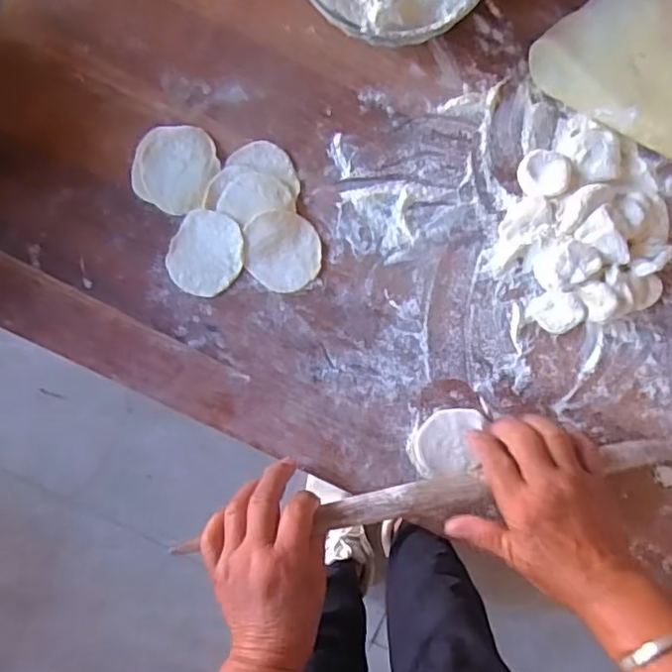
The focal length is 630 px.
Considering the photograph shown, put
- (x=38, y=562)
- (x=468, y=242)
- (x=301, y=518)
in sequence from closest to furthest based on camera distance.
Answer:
(x=301, y=518), (x=468, y=242), (x=38, y=562)

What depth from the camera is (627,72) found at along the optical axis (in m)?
0.44

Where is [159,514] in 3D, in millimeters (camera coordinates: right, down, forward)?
(-328, 332, 1161)

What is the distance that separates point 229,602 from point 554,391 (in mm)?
294

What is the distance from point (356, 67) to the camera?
1.603 ft

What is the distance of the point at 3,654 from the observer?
46.13 inches

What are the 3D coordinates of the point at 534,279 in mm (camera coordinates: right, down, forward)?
(155, -45, 489)

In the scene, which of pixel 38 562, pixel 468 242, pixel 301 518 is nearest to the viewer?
pixel 301 518

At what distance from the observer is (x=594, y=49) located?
0.45 m

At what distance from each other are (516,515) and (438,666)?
28.1 centimetres

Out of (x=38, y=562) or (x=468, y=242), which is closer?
(x=468, y=242)

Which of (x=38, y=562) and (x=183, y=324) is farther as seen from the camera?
(x=38, y=562)

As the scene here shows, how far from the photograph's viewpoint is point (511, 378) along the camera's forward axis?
1.637ft

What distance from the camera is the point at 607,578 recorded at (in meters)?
0.41

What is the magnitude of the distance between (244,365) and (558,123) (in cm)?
31.0

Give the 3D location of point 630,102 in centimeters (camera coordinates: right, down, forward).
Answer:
(20.9, -16.6, 44.4)

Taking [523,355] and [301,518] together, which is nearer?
[301,518]

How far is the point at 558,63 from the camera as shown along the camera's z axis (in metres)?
0.46

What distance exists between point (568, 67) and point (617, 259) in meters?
0.14

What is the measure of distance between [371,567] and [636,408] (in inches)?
26.86

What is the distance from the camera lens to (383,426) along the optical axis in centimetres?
50.5

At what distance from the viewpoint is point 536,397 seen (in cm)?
49.9

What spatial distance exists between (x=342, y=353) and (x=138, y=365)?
167 millimetres
